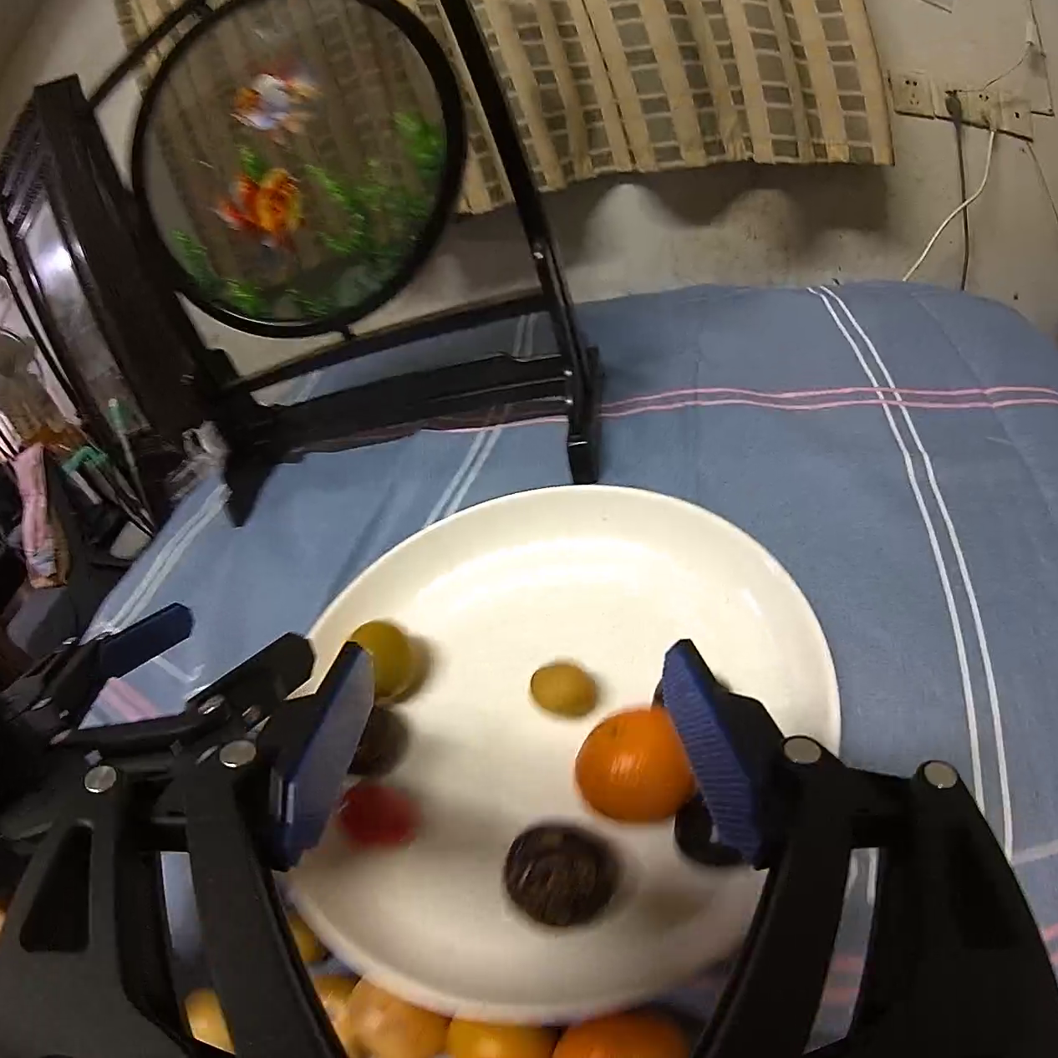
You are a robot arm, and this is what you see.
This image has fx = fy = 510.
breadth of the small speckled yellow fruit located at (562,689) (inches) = 1.1
